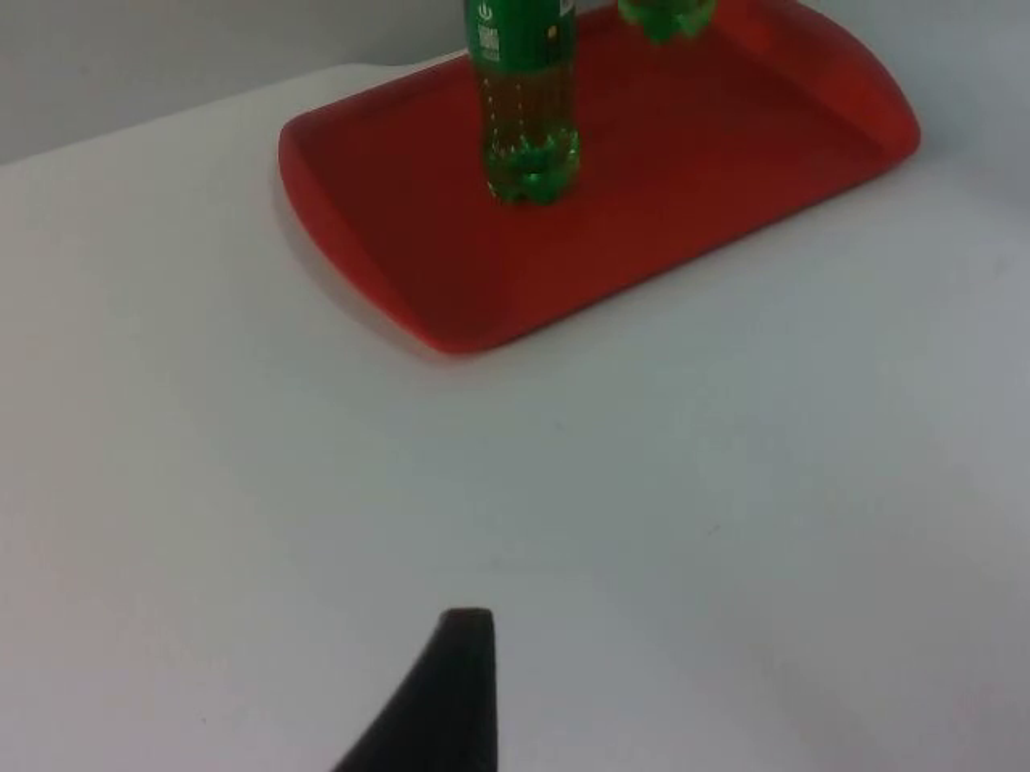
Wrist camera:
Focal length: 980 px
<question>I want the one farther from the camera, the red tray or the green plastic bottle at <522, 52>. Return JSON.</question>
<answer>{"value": "red tray"}</answer>
